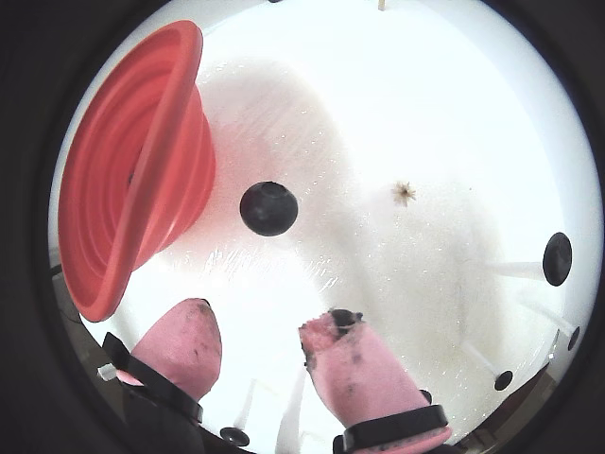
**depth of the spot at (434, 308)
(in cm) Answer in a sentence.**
The spot at (434, 308) lies at roughly 15.8 centimetres from the camera.

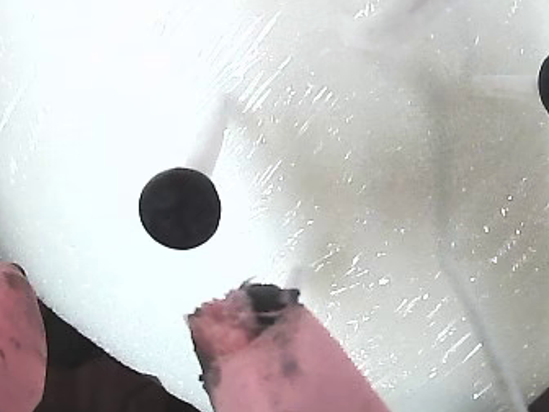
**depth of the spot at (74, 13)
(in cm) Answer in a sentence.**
The spot at (74, 13) lies at roughly 13.5 centimetres from the camera.

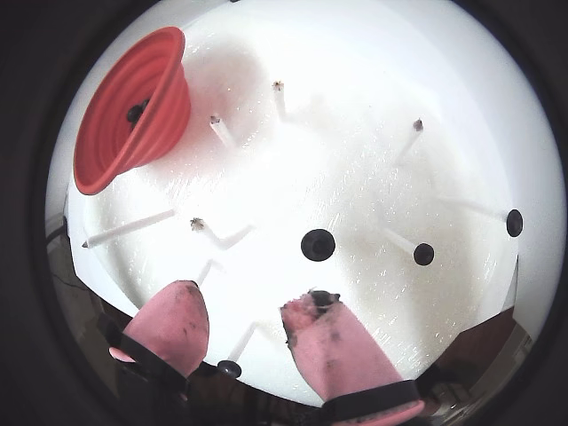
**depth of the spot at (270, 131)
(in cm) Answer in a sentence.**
The spot at (270, 131) lies at roughly 16.0 centimetres from the camera.

